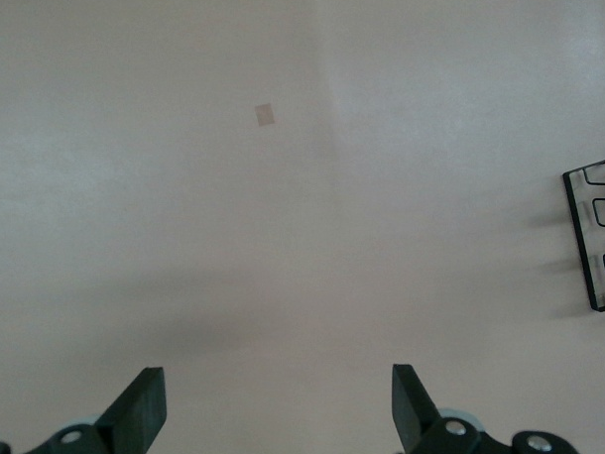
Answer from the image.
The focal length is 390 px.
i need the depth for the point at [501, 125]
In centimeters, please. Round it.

The depth is 57 centimeters.

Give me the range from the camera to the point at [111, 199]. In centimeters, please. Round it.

57 centimeters, roughly.

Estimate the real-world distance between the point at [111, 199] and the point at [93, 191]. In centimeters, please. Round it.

About 3 centimeters, straight-line.

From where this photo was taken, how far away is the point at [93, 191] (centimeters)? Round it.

I'd say 57 centimeters.

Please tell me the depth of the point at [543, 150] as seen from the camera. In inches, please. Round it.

Approximately 23 inches.

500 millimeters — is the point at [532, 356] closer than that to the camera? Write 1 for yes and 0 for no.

0

